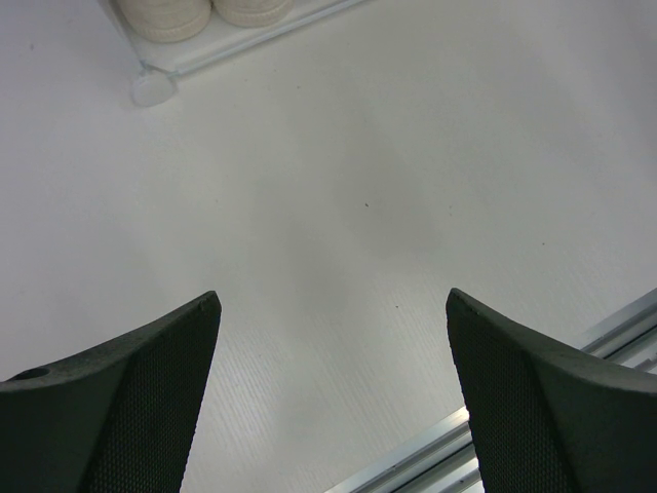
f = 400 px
The white sneaker at [165, 21] sideways from the fingers: how far?
Answer:
147 mm left
How far should I advance the hand so its fingertips are level with the white sneaker at [165, 21]?
Answer:
300 mm
